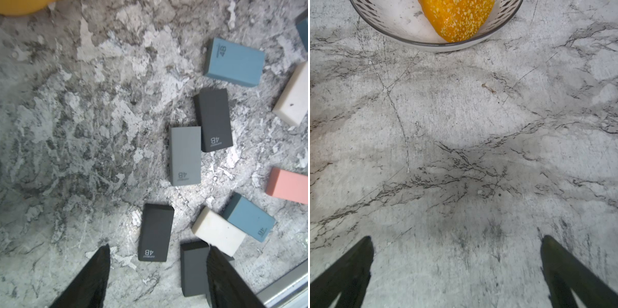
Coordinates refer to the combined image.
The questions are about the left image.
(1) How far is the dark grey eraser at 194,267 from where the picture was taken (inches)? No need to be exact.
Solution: 3 inches
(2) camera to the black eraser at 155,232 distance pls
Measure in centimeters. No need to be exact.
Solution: 14 centimeters
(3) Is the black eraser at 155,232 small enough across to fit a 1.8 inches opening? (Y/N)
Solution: Y
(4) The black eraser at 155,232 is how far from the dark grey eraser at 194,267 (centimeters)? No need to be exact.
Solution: 6 centimeters
